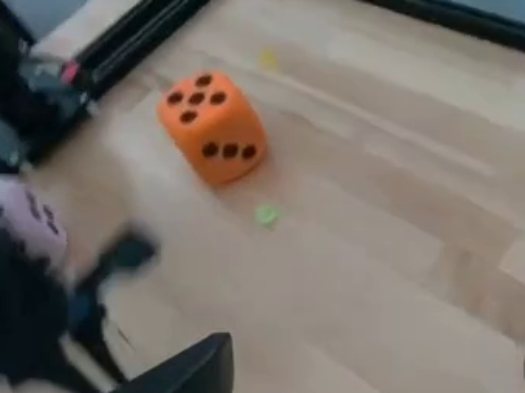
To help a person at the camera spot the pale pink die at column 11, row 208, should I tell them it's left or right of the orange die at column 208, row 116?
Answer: Left.
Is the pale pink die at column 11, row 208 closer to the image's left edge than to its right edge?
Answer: Yes.
